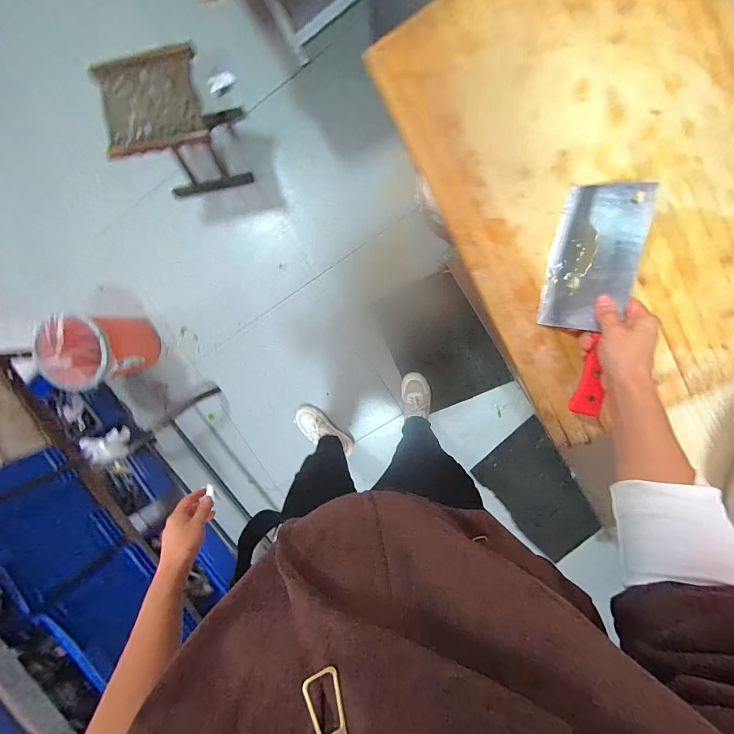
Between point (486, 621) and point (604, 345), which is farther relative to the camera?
point (604, 345)

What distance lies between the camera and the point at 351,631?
0.443 ft

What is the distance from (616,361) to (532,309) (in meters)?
0.11

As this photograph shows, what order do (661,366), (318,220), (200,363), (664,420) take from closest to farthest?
(664,420) → (661,366) → (318,220) → (200,363)

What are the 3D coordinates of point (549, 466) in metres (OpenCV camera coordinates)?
(0.639, 0.349, 1.147)

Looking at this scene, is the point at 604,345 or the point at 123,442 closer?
the point at 604,345

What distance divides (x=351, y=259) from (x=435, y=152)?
0.78 metres

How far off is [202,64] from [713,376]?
5.020 ft

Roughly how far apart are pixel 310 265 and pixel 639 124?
0.96 metres

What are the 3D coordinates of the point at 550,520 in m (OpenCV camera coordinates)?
(0.653, 0.544, 1.166)

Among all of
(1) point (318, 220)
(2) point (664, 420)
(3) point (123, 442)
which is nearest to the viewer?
(2) point (664, 420)

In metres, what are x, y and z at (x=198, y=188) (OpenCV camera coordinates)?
(-0.612, -0.650, 1.192)

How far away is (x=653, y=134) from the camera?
0.38 m

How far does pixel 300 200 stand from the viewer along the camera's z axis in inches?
45.46

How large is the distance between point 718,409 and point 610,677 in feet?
1.58

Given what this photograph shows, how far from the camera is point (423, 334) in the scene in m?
1.19

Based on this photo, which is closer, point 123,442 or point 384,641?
point 384,641

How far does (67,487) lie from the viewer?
0.97 meters

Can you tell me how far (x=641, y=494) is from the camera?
29.1cm

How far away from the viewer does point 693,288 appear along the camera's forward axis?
0.39 m

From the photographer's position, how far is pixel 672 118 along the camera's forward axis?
1.217ft

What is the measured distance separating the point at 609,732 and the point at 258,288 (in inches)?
50.04

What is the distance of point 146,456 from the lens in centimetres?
119.9
